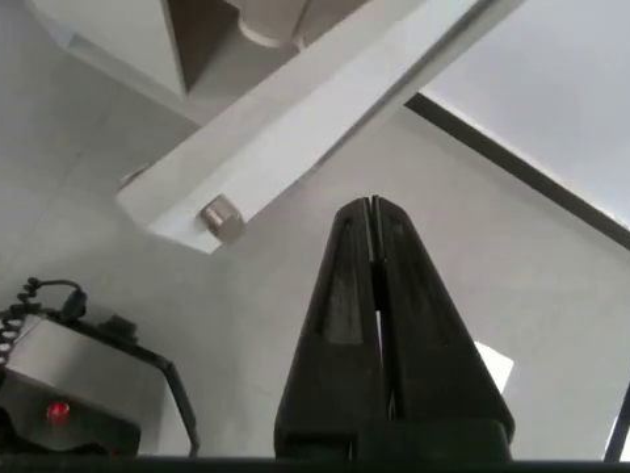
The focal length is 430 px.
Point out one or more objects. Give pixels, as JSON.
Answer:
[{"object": "coiled cable", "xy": [3, 344]}]

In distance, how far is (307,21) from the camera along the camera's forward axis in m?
0.57

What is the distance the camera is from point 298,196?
917 millimetres

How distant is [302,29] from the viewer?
0.57 meters

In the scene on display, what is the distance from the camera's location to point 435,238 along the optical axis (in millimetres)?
973

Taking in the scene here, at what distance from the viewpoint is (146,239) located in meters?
0.86

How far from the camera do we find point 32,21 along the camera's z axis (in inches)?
32.97

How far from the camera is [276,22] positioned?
0.55 m

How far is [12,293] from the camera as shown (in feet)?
2.71
